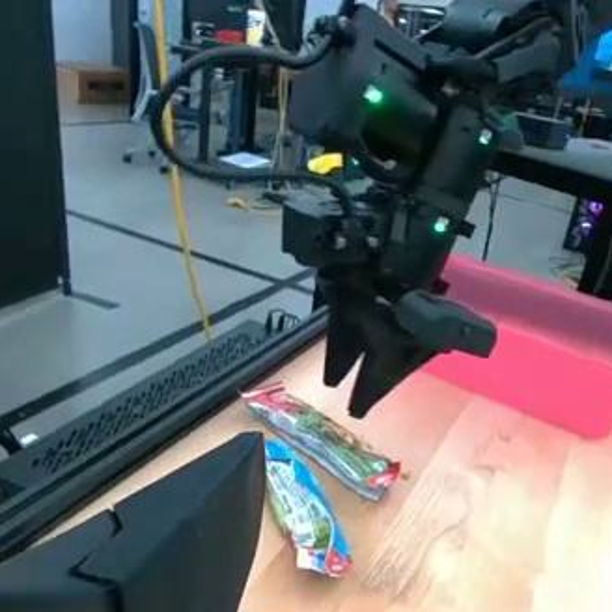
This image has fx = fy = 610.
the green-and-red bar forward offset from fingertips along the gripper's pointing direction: 28 centimetres
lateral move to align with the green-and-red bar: left 5 centimetres
